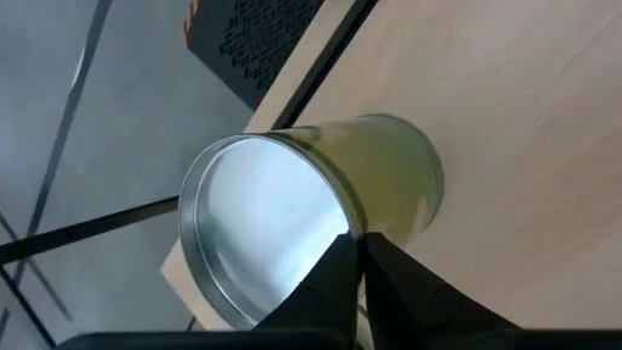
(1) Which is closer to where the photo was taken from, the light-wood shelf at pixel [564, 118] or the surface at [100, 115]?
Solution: the light-wood shelf at pixel [564, 118]
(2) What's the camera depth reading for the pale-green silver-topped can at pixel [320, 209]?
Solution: 4.1 inches
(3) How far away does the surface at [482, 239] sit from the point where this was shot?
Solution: 7.0 inches
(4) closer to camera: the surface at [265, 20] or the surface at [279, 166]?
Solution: the surface at [279, 166]
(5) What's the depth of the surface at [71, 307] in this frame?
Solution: 83.8 inches
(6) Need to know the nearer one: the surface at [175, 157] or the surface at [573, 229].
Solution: the surface at [573, 229]
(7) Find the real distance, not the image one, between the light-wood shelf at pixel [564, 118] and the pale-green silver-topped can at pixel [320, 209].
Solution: 4.4 inches
